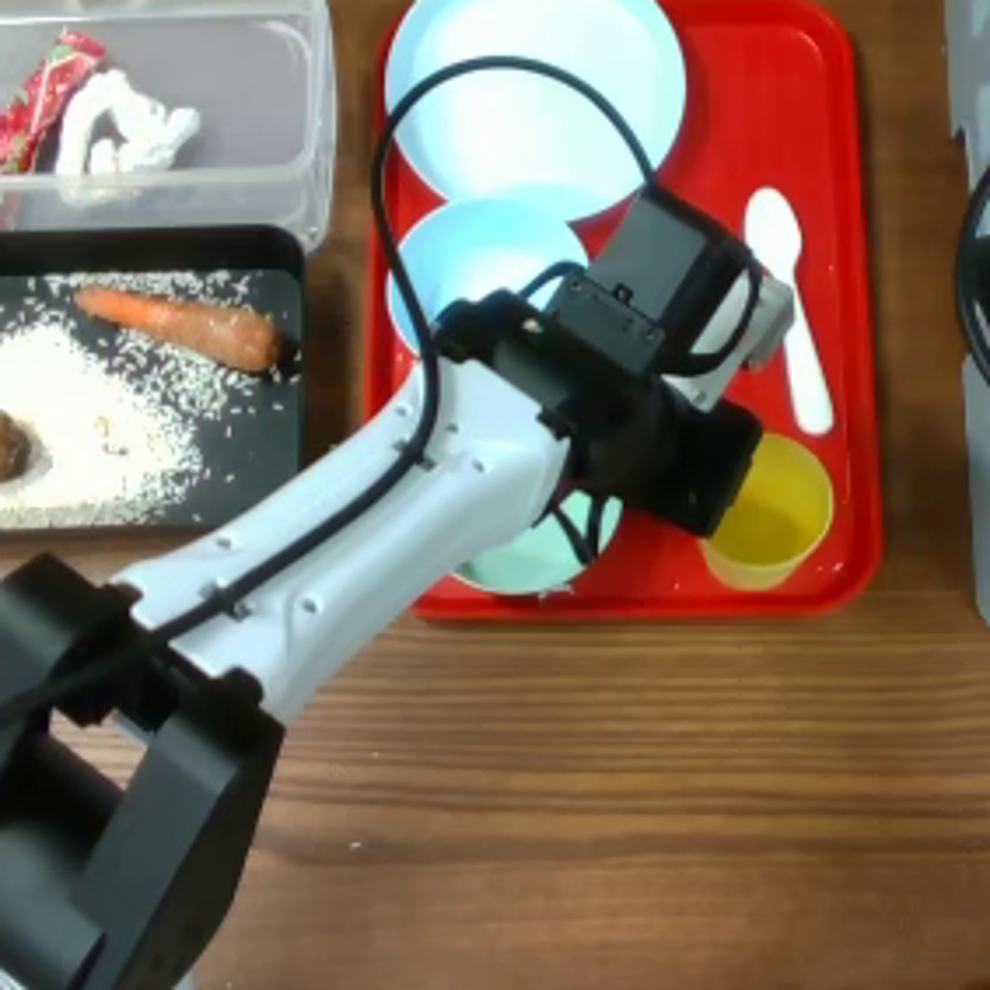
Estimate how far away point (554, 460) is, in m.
0.572
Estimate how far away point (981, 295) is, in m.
0.667
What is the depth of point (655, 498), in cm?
76.4
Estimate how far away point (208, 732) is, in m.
0.433
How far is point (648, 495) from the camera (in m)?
0.766
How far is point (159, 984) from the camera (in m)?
0.479
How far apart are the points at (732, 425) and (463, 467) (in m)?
0.238
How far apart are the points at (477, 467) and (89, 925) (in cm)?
19.1
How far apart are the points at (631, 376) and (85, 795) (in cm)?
24.9
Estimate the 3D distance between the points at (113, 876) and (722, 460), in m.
0.386
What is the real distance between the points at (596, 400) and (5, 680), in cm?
23.4
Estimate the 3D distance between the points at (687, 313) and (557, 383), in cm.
10.3
